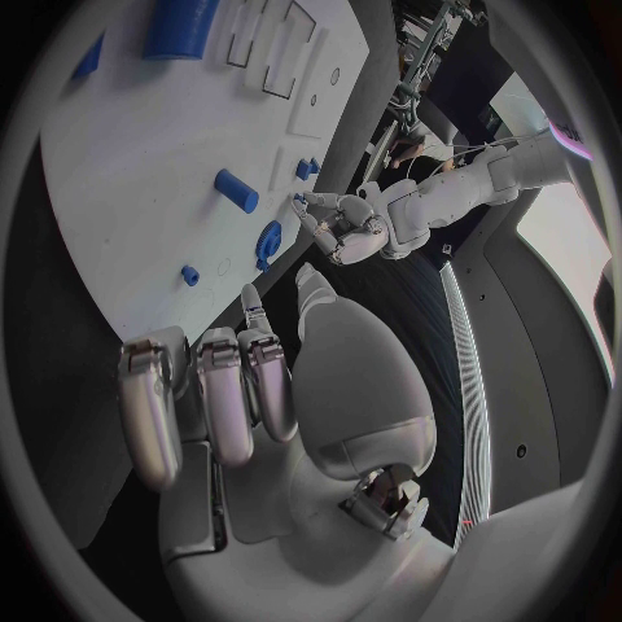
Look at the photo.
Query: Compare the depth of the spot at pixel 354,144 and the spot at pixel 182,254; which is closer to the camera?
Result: The spot at pixel 182,254.
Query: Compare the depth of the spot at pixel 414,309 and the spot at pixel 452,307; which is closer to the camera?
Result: The spot at pixel 414,309.
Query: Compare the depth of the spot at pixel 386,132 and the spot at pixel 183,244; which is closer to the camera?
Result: The spot at pixel 183,244.
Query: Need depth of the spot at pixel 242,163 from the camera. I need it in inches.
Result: 5.5 inches.
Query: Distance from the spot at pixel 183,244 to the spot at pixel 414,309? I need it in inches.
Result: 70.3 inches.
